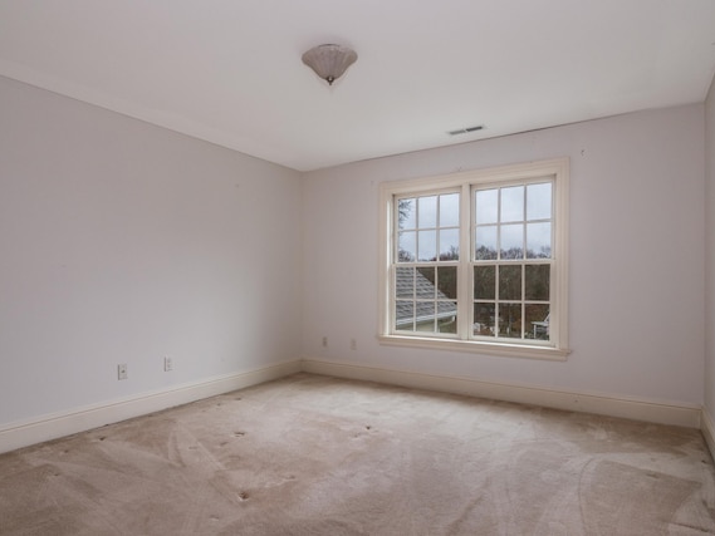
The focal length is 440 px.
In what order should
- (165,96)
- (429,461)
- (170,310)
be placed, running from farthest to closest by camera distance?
(170,310), (165,96), (429,461)

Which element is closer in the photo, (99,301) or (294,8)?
(294,8)

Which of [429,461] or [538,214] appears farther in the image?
[538,214]

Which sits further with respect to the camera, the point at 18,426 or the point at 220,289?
the point at 220,289

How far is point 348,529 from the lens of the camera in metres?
2.05

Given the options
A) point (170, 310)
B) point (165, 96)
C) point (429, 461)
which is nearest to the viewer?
point (429, 461)

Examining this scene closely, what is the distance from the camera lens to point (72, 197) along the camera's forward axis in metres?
3.29

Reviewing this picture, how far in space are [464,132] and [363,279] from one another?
1.94 metres

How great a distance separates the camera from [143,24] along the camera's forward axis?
7.98 ft

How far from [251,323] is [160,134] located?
212 cm

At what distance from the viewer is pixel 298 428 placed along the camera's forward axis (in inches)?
134

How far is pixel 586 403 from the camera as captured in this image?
151 inches

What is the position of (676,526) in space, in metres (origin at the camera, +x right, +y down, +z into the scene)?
(1.51, 1.22, 2.11)

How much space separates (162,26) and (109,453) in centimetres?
268

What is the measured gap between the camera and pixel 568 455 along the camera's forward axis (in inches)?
115

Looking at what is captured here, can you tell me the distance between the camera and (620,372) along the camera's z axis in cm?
372

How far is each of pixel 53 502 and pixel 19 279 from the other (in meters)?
1.55

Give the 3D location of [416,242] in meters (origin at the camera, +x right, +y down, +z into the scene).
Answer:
(0.66, -0.28, 4.95)

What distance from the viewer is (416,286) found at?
4.94 m

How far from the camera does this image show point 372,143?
4.53m

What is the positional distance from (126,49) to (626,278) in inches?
160

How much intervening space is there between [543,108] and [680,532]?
297cm

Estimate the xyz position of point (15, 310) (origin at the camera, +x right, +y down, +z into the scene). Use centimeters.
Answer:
(-233, 29, 296)
